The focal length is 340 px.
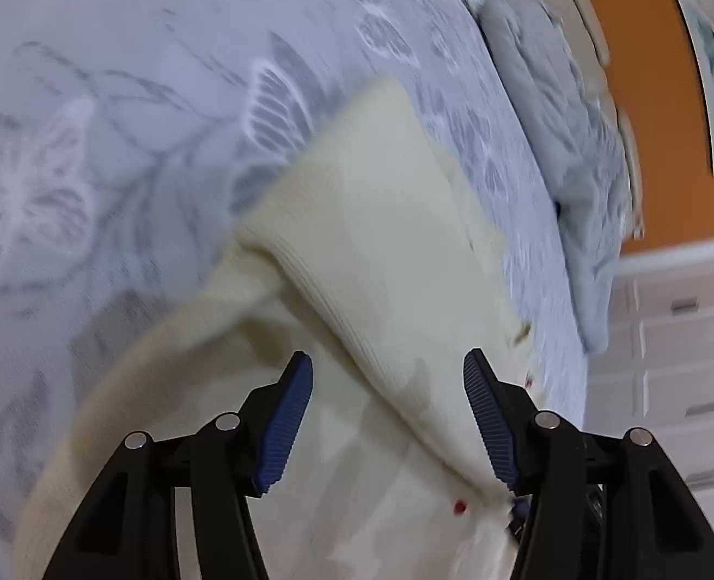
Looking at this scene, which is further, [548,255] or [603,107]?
[603,107]

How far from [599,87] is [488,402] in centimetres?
184.6

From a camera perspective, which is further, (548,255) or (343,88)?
(548,255)

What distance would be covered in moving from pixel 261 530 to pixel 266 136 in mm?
182

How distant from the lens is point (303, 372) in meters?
0.110

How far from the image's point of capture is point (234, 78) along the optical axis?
133mm

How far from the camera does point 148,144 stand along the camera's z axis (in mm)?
104

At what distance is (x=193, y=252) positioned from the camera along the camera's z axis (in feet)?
0.389

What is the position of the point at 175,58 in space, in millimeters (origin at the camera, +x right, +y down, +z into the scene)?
(-85, -101, 109)

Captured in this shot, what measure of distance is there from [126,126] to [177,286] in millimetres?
66

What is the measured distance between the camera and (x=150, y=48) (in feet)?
0.323

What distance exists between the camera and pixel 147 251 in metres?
0.104

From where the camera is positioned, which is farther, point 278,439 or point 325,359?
point 325,359

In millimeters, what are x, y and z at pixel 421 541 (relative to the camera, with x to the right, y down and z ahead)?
(43, 189, 199)

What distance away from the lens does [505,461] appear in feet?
0.239

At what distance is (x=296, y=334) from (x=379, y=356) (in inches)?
1.67

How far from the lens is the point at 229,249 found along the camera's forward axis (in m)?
0.127
